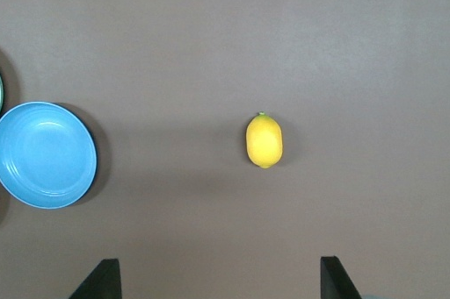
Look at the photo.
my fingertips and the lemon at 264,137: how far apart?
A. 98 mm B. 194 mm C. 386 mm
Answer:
C
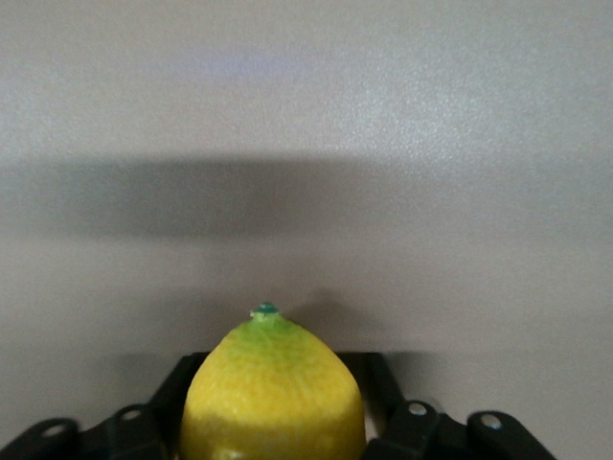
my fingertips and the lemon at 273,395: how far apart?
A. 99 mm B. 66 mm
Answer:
B
